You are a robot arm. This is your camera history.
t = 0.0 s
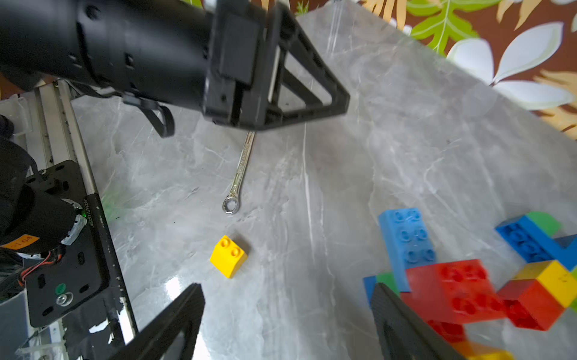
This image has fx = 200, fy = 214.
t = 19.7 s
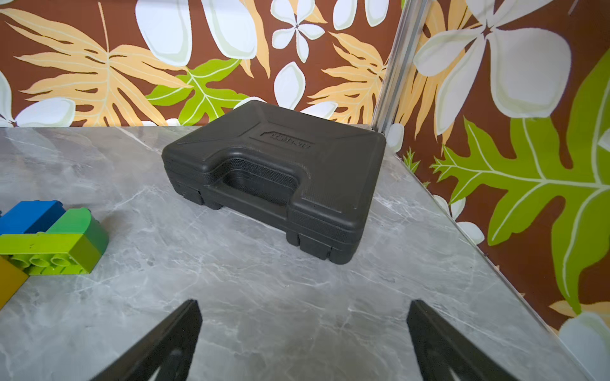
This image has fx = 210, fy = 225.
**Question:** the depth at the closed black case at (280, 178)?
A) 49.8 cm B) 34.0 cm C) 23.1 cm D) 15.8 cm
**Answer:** C)

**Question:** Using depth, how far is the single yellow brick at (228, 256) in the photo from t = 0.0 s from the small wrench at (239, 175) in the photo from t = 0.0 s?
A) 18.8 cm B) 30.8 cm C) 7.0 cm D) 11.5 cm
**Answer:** D)

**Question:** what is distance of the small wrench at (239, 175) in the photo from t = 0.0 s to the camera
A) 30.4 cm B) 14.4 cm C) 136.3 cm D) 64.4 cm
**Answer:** A)

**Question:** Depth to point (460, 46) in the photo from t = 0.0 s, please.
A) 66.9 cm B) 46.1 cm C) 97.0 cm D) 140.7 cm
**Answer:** B)

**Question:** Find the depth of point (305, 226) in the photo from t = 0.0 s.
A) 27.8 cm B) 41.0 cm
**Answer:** A)

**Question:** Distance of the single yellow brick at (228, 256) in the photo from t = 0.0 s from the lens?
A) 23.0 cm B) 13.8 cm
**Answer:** A)

